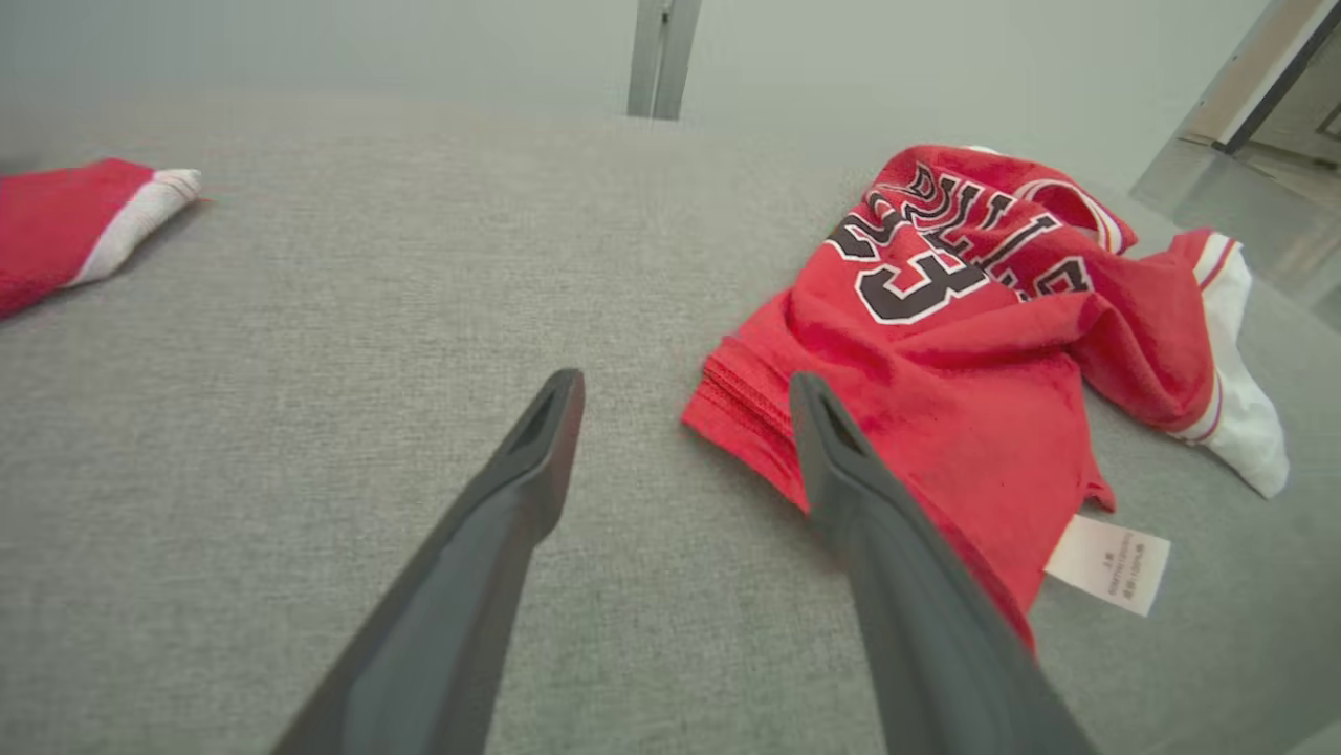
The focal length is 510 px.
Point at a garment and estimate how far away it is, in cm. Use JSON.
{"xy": [970, 300], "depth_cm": 25.3}
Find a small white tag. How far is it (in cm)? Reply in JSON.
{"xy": [1111, 559], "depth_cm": 16.9}
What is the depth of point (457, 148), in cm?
31.0
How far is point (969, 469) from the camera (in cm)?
17.5
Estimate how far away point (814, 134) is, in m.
0.796
